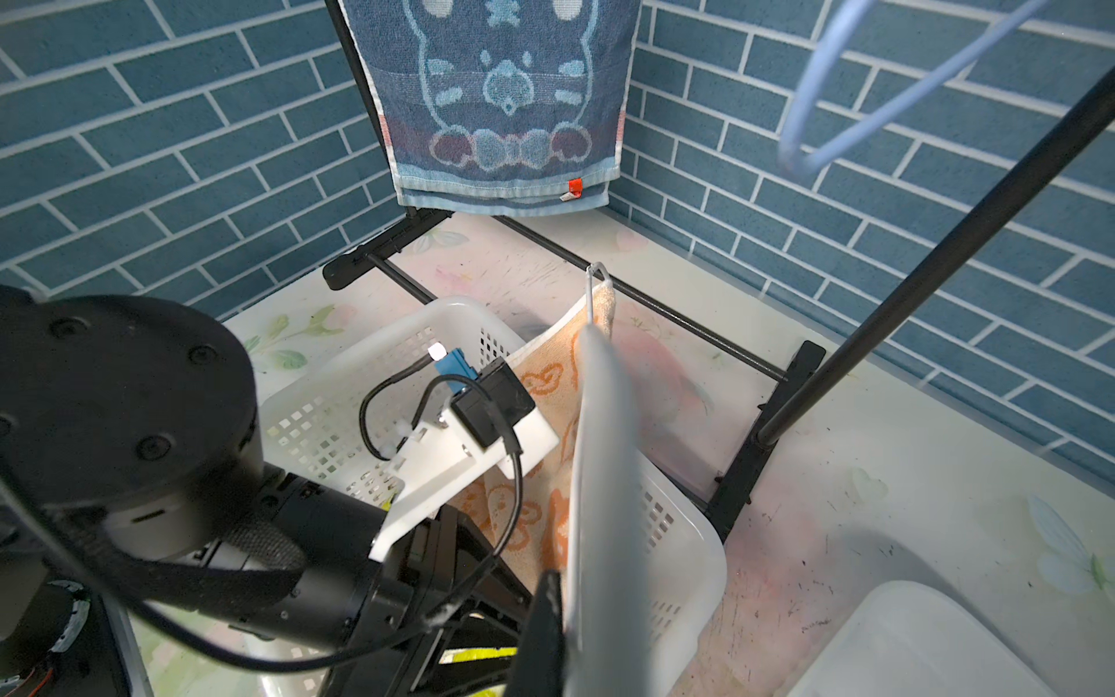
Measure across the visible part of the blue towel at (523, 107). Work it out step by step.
Actual size ≈ 23.0 cm
Opposite edges: (377, 107), (624, 107)
Apparent size = 624 - 377 = 247 px
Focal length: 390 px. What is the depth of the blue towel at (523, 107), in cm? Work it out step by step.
Depth = focal length * actual size / apparent size = 390 * 23.0 / 247 = 36.3 cm
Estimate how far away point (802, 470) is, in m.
0.412
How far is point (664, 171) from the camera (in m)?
0.581
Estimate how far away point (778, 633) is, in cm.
33.2
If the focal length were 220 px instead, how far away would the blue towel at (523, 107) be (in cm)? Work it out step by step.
Depth = focal length * actual size / apparent size = 220 * 23.0 / 247 = 20.5 cm
